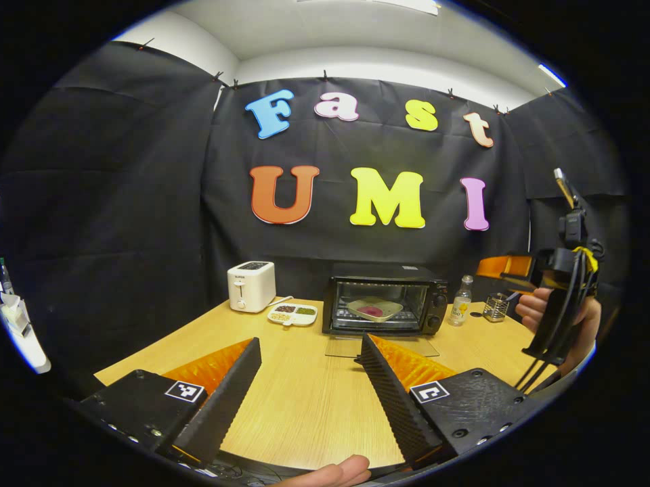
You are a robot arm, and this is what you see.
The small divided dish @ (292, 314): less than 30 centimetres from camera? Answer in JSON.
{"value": false}
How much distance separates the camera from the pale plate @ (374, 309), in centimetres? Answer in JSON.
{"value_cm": 58.5}
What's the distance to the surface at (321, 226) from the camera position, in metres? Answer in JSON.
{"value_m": 0.905}
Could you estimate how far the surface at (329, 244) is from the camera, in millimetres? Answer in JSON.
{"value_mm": 900}
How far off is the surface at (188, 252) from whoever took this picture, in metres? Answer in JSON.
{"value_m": 0.784}
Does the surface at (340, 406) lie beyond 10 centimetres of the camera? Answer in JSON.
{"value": true}
